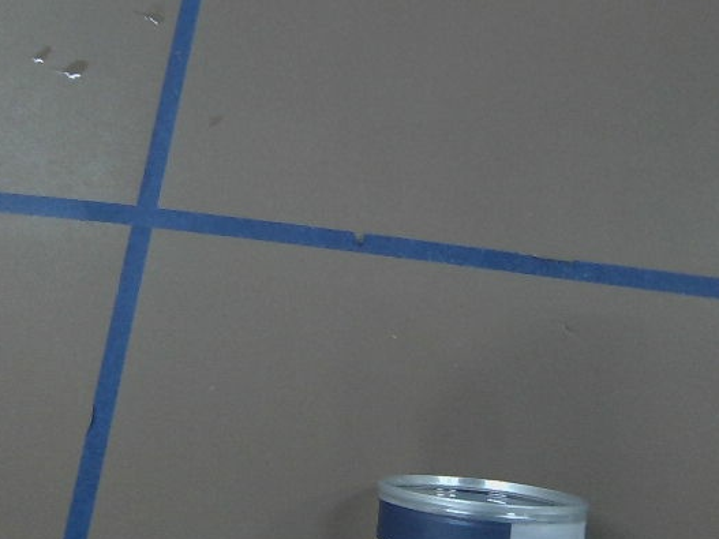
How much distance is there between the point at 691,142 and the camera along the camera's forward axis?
31.6 cm

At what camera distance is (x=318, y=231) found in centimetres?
30.4

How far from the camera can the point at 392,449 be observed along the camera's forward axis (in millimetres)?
282

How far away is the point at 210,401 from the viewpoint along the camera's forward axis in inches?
11.25

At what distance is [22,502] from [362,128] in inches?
9.05

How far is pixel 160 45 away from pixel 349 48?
97mm

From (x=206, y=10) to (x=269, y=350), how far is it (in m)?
0.180

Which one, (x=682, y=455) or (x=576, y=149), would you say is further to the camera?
(x=576, y=149)

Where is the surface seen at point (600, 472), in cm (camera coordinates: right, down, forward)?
(10.7, 9.0, 28.1)

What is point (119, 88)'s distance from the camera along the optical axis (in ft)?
1.045

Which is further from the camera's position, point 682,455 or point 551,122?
point 551,122

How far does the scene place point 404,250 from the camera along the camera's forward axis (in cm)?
30.2

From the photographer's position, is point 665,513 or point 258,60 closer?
point 665,513

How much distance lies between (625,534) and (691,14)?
0.263 m

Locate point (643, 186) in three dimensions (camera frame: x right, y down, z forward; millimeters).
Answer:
(140, -41, 311)

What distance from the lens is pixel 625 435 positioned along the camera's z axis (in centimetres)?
28.5

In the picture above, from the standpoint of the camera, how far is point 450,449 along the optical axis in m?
0.283

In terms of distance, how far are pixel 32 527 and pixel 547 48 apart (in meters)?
0.333

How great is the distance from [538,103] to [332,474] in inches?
8.12

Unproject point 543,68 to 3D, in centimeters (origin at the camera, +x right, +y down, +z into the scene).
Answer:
(9.5, -10.3, 32.4)

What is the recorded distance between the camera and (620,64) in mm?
325
